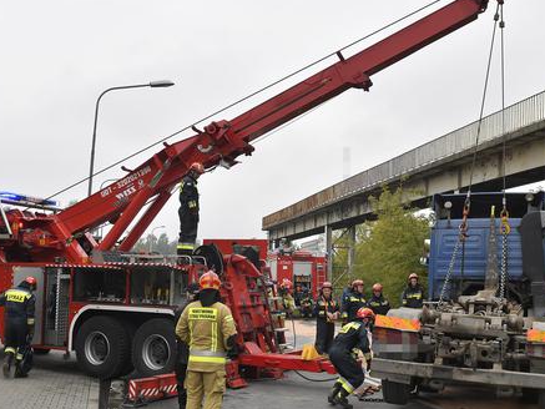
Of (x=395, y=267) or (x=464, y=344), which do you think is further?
(x=395, y=267)

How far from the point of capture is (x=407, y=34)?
10080 mm

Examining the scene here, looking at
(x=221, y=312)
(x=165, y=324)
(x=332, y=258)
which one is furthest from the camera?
(x=332, y=258)

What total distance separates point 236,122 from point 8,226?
470 cm

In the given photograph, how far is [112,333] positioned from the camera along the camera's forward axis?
992 centimetres

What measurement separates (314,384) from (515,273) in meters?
3.55

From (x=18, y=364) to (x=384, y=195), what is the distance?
19.7m

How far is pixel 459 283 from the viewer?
9.60m

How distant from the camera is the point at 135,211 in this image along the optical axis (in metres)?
11.4

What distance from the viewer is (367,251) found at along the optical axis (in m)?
27.4

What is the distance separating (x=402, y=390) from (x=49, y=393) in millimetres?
4727

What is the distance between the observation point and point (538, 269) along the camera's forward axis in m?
8.71

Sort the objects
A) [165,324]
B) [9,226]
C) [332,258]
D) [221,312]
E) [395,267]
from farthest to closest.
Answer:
[332,258]
[395,267]
[9,226]
[165,324]
[221,312]

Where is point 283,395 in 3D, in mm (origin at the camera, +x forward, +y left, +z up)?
(8880, -162, -2730)

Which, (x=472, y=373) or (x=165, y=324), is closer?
(x=472, y=373)

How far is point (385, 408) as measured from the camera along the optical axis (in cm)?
794

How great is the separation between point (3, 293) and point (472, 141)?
19388 mm

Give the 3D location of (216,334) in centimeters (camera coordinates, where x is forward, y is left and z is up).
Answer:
(627, 56, -131)

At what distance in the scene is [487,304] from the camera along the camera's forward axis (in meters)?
7.73

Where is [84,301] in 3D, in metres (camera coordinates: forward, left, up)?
(10.58, 3.15, -1.62)

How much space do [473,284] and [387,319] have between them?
108 inches

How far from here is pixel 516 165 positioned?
2191 cm
